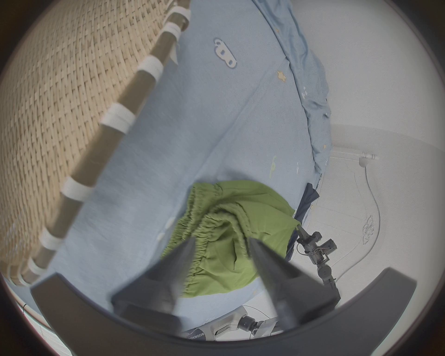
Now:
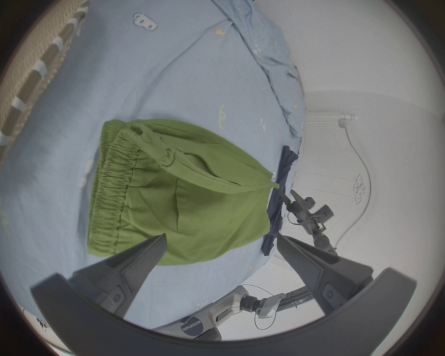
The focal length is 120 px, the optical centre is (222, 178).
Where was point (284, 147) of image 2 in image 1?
[307, 184]
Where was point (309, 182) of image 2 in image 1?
[322, 216]
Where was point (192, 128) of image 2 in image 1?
[256, 185]
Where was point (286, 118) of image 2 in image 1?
[313, 156]
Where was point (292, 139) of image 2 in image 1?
[314, 175]
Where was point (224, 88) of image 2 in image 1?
[278, 140]
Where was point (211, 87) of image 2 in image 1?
[270, 141]
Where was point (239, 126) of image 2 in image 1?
[281, 174]
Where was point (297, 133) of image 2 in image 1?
[321, 170]
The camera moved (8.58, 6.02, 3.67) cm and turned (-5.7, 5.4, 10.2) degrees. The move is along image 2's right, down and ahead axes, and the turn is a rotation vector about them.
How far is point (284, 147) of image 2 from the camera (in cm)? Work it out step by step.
Match in image 1: (307, 184)
Lens distortion: too large to triangulate
Depth by eye ~ 56.7 cm
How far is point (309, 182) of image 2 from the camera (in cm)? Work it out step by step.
Match in image 1: (322, 216)
Lens distortion: too large to triangulate
Depth by eye ~ 85.9 cm
